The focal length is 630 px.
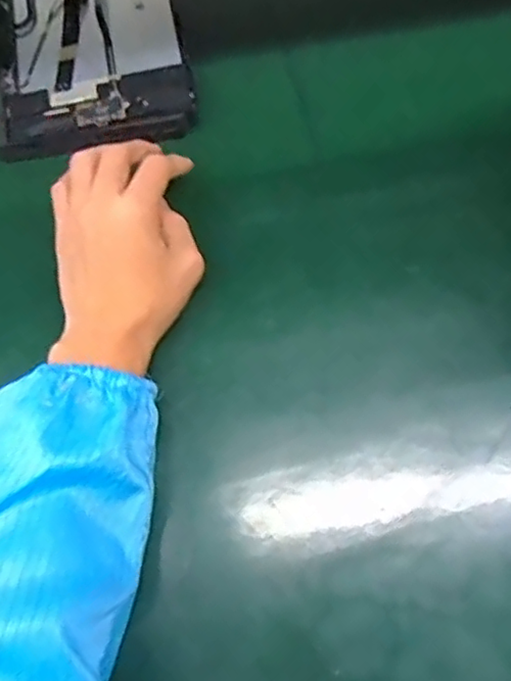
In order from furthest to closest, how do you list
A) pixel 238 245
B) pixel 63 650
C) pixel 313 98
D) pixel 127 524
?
pixel 313 98, pixel 238 245, pixel 127 524, pixel 63 650

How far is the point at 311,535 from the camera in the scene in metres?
0.389

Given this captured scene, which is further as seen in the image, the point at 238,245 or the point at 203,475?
the point at 238,245

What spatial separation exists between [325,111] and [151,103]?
13.8cm

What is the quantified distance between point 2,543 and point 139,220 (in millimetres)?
205

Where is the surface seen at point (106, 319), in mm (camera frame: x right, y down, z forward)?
(-94, -14, 394)

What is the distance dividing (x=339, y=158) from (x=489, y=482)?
0.260m

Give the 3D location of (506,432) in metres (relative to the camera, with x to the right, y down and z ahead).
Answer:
(0.165, 0.060, 0.413)

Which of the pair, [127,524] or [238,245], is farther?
[238,245]

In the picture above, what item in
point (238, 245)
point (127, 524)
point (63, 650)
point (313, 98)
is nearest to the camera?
point (63, 650)

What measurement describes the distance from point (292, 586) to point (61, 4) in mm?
487

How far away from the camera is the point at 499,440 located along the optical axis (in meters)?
0.411

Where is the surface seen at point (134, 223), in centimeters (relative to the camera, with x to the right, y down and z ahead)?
(-7.7, -7.5, 39.7)

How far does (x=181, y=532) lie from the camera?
1.279 feet

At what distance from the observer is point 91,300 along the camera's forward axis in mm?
397

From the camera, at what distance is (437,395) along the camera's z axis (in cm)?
42.5

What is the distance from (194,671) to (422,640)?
13.3cm

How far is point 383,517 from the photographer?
391mm

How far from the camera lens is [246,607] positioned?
1.234ft

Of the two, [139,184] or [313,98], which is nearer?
[139,184]

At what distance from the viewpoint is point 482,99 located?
1.594ft

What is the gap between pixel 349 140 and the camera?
1.597ft

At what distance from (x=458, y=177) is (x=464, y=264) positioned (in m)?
0.073
